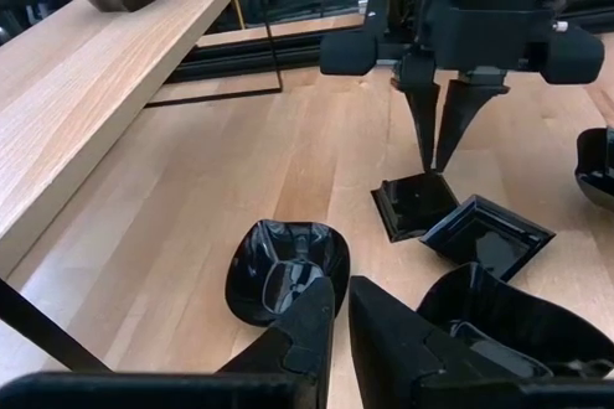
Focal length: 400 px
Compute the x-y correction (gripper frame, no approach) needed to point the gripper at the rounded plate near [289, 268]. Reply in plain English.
Aligning the claw with the rounded plate near [289, 268] in the gripper's own frame takes 0.8 inches left and 2.6 inches down.
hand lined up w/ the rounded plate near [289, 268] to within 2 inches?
No
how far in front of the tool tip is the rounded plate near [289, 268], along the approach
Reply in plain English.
The approach depth from the fingertips to the rounded plate near [289, 268] is about 6.0 inches.
